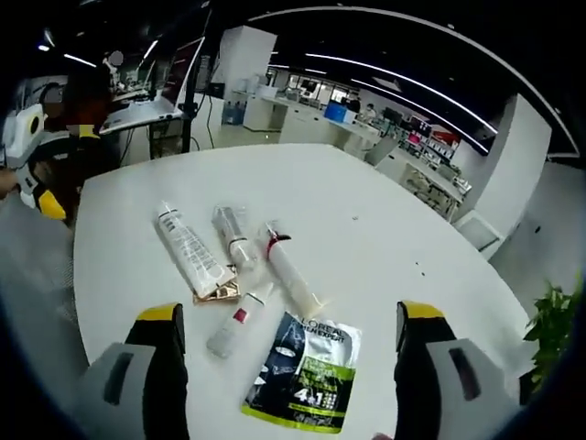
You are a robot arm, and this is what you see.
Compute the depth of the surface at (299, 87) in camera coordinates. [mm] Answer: roughly 4717 mm
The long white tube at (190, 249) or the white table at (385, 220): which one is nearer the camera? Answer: the long white tube
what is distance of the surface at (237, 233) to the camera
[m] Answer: roughly 0.284 m
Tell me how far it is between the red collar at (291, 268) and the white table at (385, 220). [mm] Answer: roughly 371 mm
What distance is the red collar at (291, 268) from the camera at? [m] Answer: roughly 0.258 m
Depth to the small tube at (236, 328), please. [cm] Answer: roughly 17.4 cm
